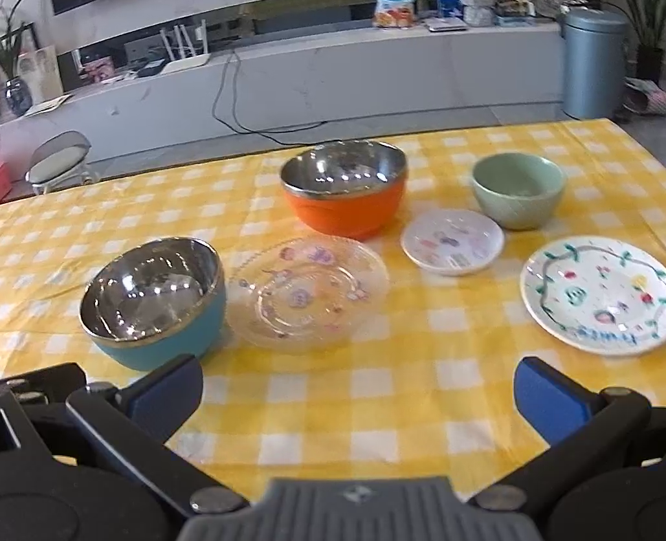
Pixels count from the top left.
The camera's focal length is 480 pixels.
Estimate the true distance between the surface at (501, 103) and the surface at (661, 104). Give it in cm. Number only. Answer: 62.2
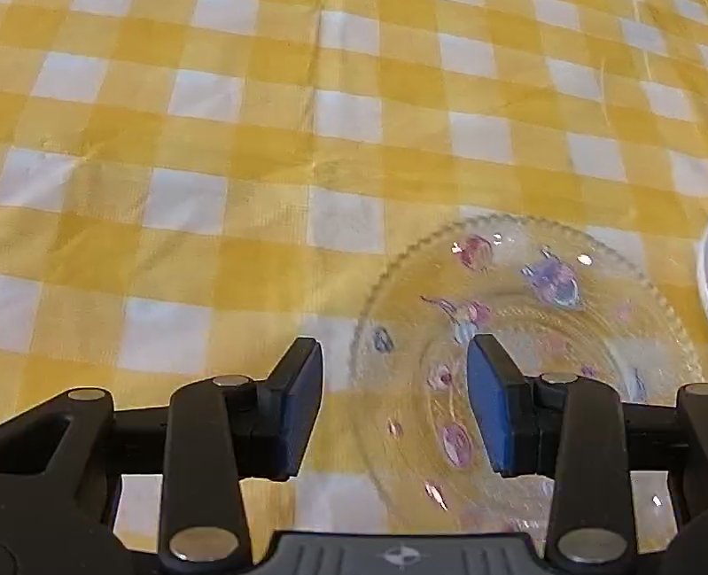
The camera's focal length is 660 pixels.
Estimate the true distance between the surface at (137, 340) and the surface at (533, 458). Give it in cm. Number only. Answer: 14.5
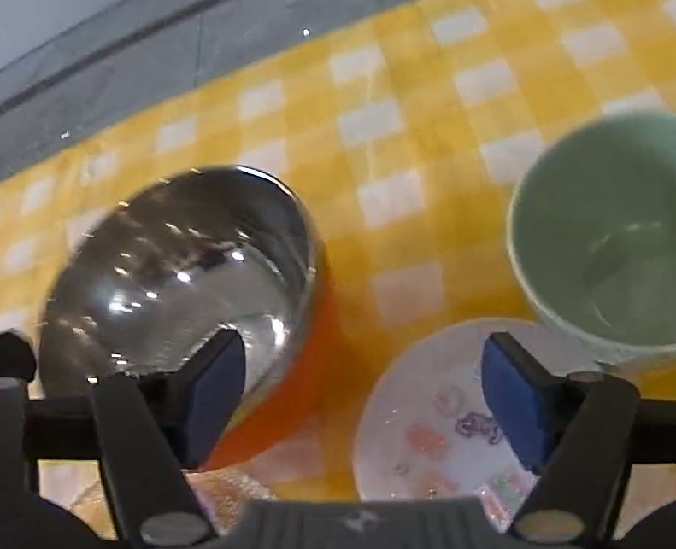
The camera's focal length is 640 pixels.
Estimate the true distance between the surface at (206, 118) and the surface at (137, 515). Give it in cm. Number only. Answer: 34.6
